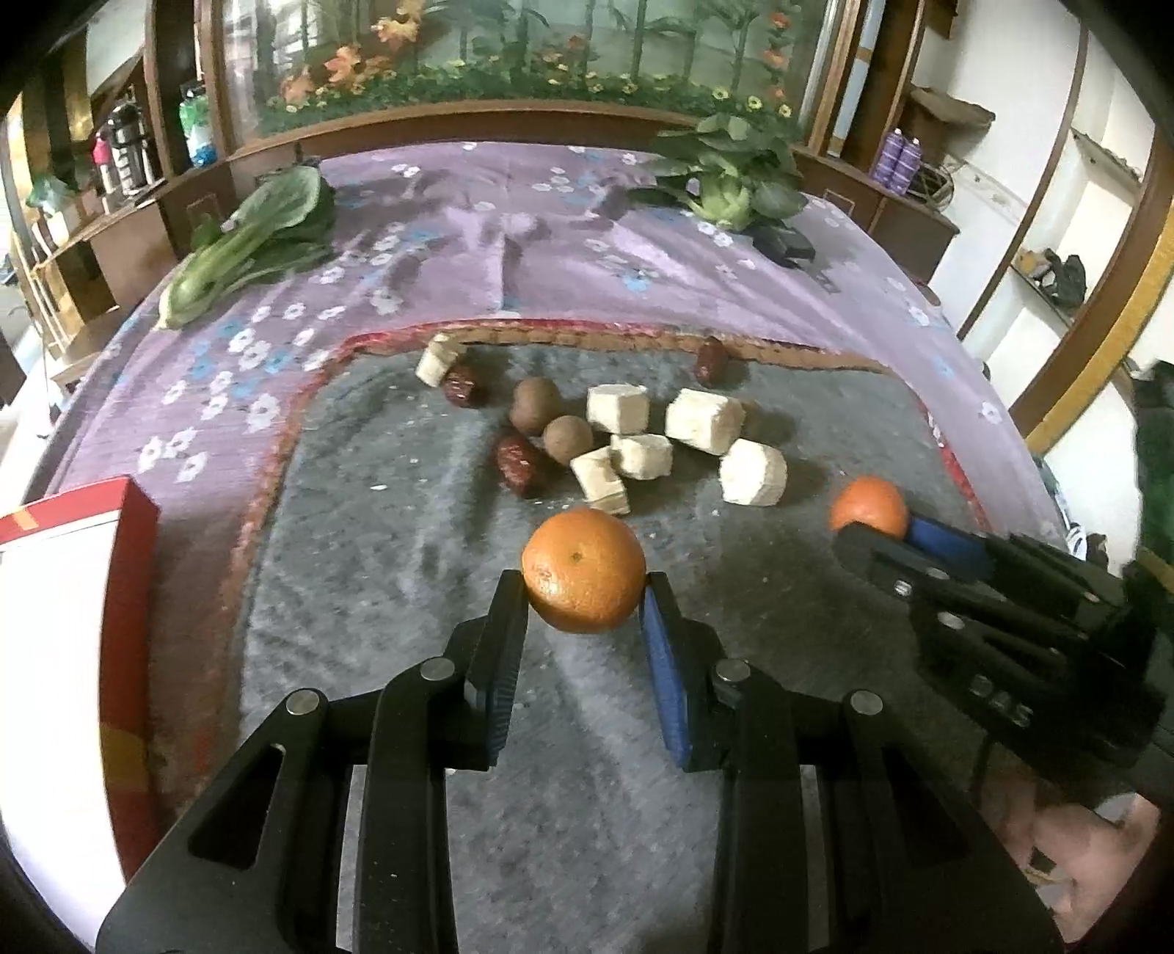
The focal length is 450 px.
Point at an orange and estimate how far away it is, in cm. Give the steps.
Pixel: (585, 568)
Opposite edges: (567, 512), (603, 630)
Size in pixels = √((603 − 567)² + (630 − 512)²) = 123 px
Real size ≈ 3.3 cm
Depth = focal length × real size ÷ size in pixels = 450 × 3.3 ÷ 123 = 12.1 cm
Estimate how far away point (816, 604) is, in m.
0.172
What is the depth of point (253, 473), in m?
0.184
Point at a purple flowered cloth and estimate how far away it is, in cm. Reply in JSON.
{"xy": [446, 230], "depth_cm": 33.5}
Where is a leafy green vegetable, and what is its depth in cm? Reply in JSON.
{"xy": [279, 233], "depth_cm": 28.8}
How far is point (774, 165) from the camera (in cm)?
33.1
